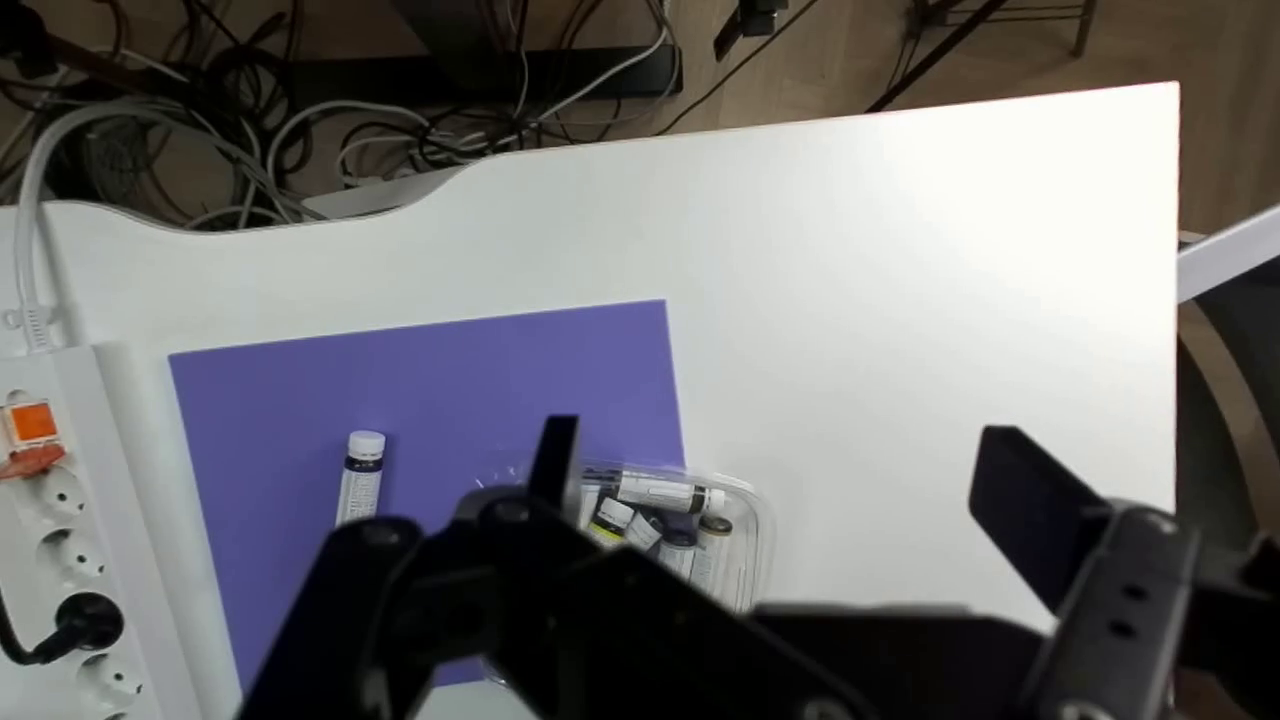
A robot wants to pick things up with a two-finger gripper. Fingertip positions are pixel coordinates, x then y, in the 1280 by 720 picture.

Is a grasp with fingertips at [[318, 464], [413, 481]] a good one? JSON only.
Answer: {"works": true}

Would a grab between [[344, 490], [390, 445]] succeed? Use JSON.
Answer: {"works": false, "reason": "too_narrow"}

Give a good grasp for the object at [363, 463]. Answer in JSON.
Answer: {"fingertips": [[333, 463], [400, 473]]}

